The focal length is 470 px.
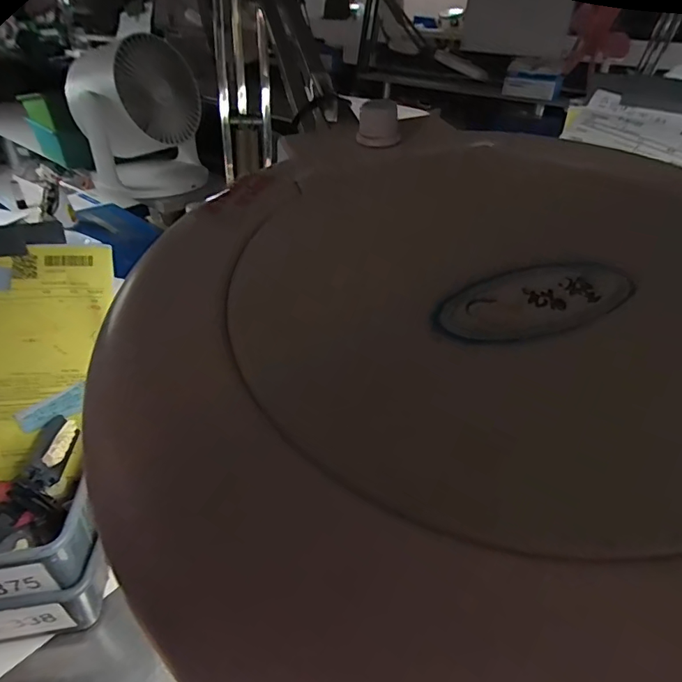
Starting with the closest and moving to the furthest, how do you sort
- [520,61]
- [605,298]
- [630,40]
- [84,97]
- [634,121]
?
[605,298] < [634,121] < [84,97] < [630,40] < [520,61]

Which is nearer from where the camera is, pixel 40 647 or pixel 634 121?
pixel 40 647

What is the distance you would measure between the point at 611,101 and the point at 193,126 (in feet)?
1.963

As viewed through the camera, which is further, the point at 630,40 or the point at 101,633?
the point at 630,40

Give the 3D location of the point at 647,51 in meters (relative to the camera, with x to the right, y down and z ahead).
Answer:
(1.015, -0.958, 1.571)

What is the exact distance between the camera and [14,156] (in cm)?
128.3

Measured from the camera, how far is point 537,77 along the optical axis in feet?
5.850

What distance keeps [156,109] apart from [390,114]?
2.102 feet

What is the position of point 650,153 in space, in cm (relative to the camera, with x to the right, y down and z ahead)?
(26.6, -16.1, 40.6)

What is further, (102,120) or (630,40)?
(630,40)

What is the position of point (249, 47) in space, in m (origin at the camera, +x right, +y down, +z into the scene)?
(-0.110, -0.353, 0.570)

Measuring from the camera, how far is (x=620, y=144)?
0.421 metres

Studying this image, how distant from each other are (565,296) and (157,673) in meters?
0.367

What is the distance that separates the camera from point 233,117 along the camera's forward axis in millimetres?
563

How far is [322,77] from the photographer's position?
25.7 cm

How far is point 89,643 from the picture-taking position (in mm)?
343

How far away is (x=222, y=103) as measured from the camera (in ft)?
1.777

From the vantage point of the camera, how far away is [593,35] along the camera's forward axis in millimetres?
1602

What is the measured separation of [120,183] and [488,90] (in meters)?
1.667

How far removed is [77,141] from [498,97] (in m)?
1.636

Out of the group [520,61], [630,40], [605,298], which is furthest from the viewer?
[520,61]

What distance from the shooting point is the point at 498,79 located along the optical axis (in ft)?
6.039

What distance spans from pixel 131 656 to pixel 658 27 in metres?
2.070
